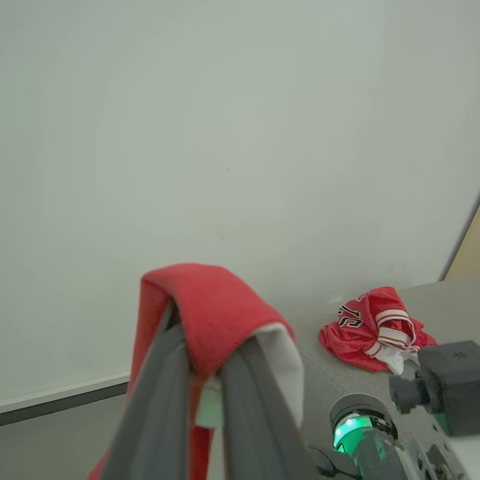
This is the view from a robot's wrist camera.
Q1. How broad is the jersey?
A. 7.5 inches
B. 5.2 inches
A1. B

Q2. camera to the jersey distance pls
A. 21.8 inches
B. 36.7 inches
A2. A

